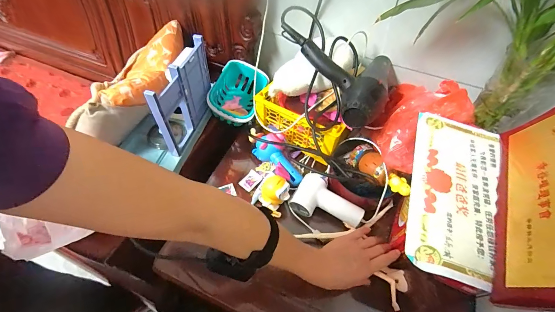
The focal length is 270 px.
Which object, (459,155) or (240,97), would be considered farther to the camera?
(240,97)

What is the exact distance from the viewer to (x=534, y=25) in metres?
0.415

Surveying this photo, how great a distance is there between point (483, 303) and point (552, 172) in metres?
0.292

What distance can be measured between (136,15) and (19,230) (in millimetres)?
668

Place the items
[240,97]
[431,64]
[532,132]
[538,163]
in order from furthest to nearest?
[240,97], [431,64], [532,132], [538,163]

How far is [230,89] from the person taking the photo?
0.772 m

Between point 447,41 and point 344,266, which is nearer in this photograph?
point 344,266

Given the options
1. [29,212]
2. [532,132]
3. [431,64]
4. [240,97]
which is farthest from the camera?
[240,97]

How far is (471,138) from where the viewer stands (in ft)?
1.593

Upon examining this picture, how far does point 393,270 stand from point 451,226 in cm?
16.3

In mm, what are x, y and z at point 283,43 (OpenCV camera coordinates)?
(17, -318, 753)

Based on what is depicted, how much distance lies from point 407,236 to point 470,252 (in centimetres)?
8.1

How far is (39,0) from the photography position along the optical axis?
0.952 m

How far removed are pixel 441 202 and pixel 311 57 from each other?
366 mm

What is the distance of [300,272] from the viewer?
1.346 feet

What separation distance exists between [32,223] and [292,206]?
50.2 cm

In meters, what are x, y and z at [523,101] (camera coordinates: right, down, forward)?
(0.442, -0.097, 0.478)

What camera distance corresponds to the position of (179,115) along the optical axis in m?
0.679

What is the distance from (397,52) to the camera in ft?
2.084

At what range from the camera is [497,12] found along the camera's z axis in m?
0.503

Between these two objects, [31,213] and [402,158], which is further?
[402,158]

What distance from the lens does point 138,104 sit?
21.69 inches

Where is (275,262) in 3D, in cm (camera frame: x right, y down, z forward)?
(-0.2, 15.1, 37.5)
